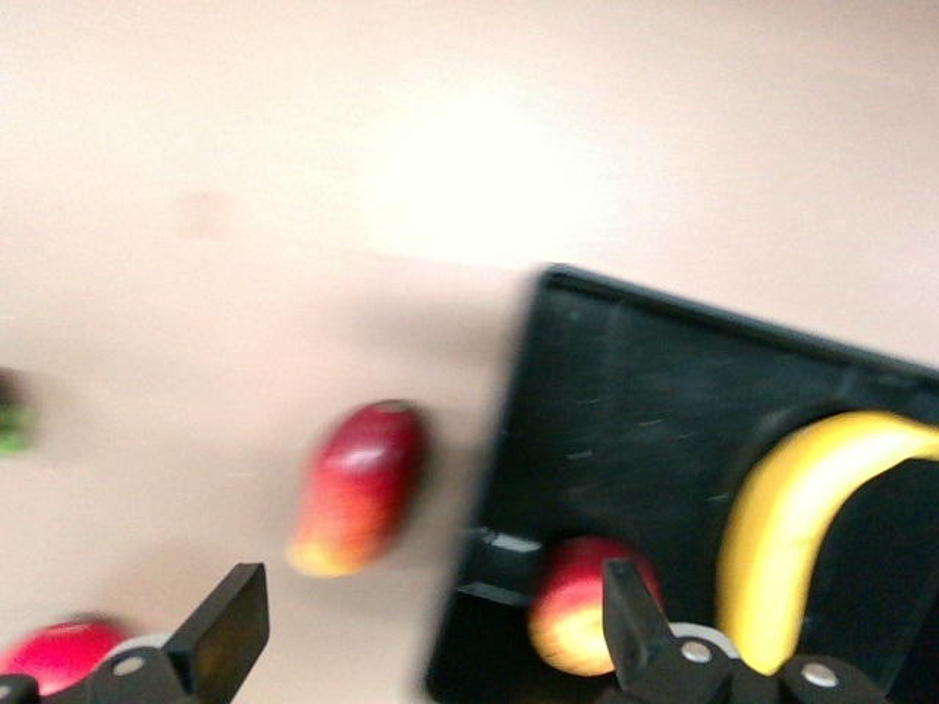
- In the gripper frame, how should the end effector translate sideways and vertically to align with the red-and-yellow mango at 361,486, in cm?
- In the gripper frame, pointing the fingers straight at the red-and-yellow mango at 361,486 calls for a shift of 5.4 cm to the left and 2.5 cm down.
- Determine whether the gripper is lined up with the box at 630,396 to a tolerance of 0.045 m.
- No.
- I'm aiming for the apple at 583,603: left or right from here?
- Pretty sure it's right.
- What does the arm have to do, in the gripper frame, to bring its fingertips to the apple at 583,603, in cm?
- In the end effector's own frame, reaching the apple at 583,603 takes a move of 7.2 cm to the right, 9.1 cm down and 15.0 cm forward.
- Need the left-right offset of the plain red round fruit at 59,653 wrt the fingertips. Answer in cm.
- 26.8 cm to the left to line up with the plain red round fruit at 59,653.
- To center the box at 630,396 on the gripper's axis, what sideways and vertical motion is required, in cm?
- The sideways and vertical offset from the gripper's axis to the box at 630,396 is 10.8 cm to the right and 2.1 cm up.
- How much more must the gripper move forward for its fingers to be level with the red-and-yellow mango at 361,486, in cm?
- Looks like 15.9 cm.
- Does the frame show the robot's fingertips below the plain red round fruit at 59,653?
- No.
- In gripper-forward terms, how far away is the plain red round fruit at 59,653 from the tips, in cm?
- The plain red round fruit at 59,653: 20.1 cm.
